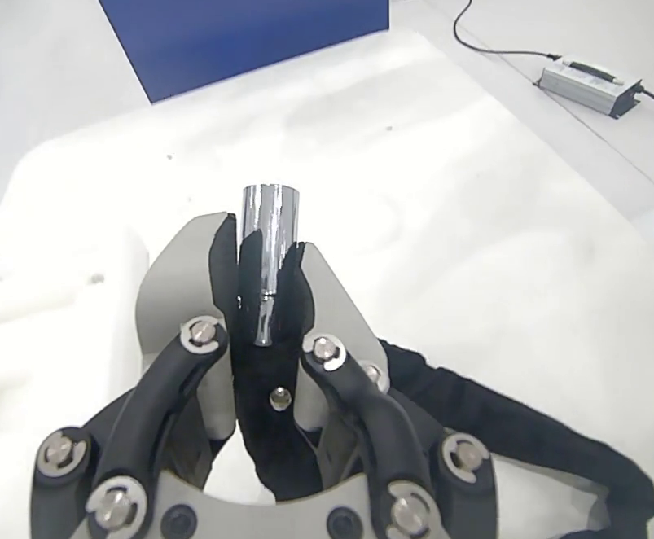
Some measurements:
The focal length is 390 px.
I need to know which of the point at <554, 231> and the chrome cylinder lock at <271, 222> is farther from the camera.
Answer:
the point at <554, 231>
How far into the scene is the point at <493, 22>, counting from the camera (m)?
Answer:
approximately 1.715 m
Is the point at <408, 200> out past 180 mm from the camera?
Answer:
yep
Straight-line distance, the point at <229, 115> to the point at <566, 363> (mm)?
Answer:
approximately 430 mm
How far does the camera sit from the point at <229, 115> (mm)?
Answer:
approximately 478 mm
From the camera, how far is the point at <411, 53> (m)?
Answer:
approximately 0.500 m
